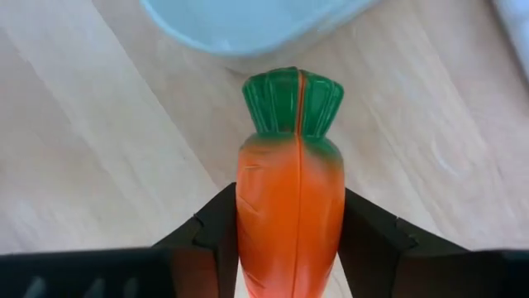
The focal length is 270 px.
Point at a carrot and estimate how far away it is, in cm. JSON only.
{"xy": [291, 187], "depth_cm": 7.9}
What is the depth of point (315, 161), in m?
0.082
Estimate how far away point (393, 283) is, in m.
0.061
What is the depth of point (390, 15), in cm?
14.2
